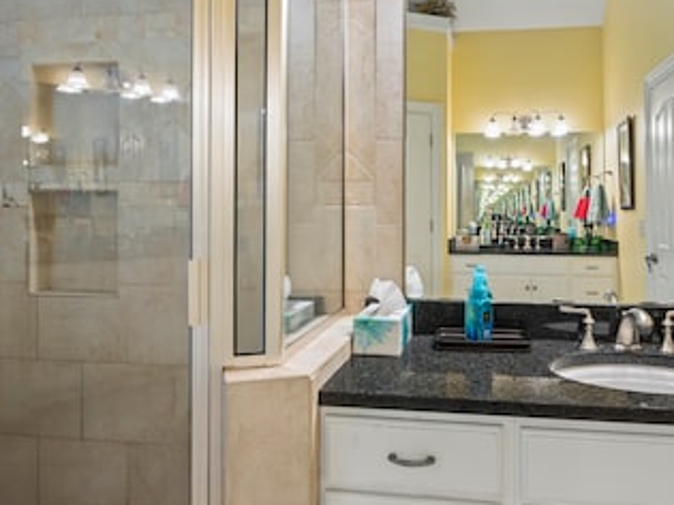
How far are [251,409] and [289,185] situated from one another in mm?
521

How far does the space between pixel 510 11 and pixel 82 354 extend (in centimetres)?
169

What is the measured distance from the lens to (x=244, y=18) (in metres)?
1.40

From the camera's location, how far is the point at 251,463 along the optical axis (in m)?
1.40

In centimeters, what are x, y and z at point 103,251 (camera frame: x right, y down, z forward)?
(-69, -1, 197)

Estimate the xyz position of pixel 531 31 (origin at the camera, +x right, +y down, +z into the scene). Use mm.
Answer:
(592, -672, 1807)

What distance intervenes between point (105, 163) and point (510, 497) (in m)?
1.41

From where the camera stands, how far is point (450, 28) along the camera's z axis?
1.86 metres

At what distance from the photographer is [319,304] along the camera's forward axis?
1828 mm

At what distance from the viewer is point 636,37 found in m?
1.73

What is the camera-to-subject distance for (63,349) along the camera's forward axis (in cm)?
209

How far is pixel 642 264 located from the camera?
5.92 ft

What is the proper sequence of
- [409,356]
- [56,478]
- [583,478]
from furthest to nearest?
[56,478] → [409,356] → [583,478]

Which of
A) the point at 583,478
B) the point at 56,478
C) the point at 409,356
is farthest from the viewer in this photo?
the point at 56,478

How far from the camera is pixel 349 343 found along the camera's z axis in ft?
5.59

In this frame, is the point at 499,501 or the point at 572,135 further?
the point at 572,135

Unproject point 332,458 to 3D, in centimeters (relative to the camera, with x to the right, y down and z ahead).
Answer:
(0, 44, 143)

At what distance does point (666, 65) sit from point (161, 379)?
1685mm

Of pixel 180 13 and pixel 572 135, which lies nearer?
pixel 180 13

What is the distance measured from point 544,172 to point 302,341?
2.86 feet

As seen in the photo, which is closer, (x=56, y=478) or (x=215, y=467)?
(x=215, y=467)

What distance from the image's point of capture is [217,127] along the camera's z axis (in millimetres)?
1408

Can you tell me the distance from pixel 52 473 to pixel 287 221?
1239 millimetres
